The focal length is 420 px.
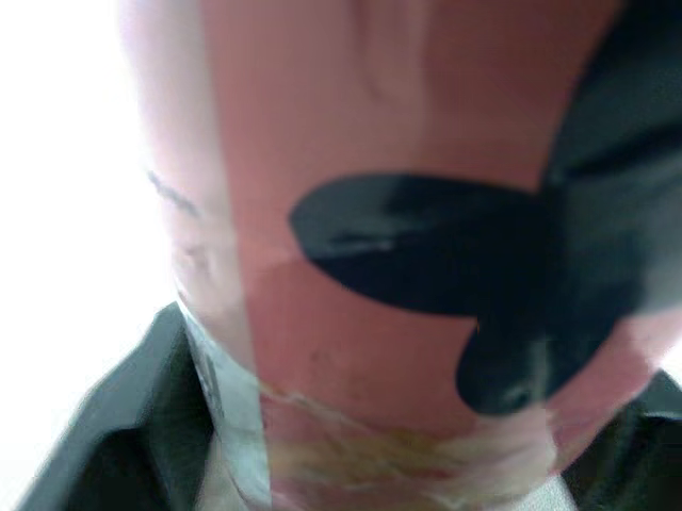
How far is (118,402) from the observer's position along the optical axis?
60 mm

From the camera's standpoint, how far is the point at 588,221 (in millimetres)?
48

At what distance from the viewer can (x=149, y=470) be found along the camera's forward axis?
6.1 cm

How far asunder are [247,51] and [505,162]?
0.030m

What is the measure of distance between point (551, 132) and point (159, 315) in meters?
0.066

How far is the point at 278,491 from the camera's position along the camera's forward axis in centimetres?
6.6

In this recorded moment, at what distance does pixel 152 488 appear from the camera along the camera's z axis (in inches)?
2.47

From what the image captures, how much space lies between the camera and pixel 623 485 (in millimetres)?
61

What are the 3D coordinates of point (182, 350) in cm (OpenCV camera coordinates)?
(-2.5, 1.5, 6.7)

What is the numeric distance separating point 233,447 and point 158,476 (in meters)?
0.012

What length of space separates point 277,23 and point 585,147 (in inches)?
1.36

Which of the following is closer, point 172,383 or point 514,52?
point 514,52

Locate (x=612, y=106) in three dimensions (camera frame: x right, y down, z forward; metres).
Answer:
(0.028, -0.015, 0.043)

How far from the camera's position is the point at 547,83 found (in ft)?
0.138

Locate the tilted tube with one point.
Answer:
(405, 267)

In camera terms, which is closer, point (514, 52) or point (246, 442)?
point (514, 52)

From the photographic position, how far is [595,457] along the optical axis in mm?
64
